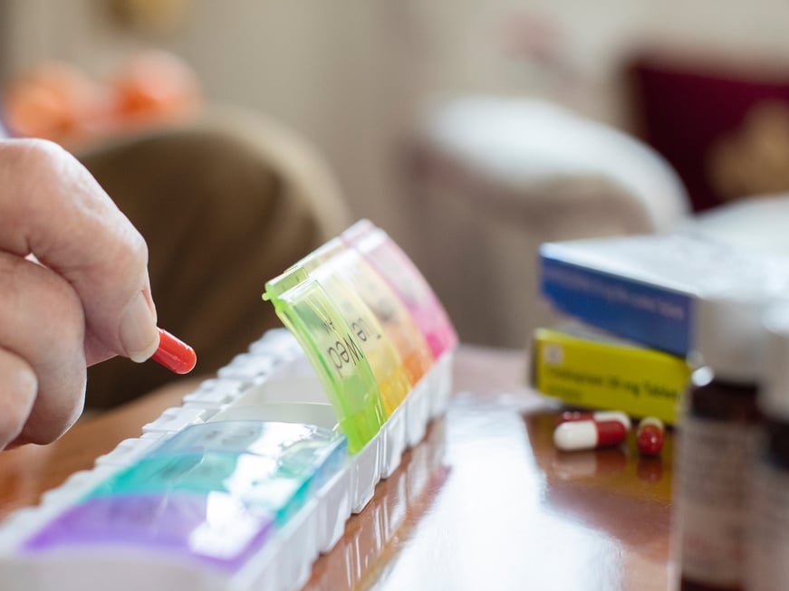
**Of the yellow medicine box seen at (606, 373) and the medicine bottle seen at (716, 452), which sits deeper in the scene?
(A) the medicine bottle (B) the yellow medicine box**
B

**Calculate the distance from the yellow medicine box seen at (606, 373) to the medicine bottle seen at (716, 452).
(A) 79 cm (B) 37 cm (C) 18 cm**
C

